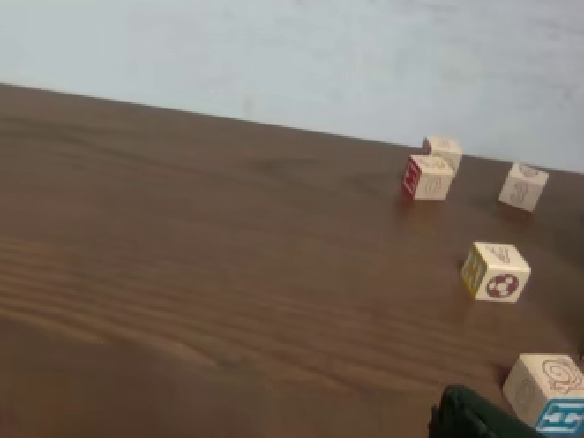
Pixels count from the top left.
In this image, the snail-printed block @ [549, 389] sits on the gripper's right.
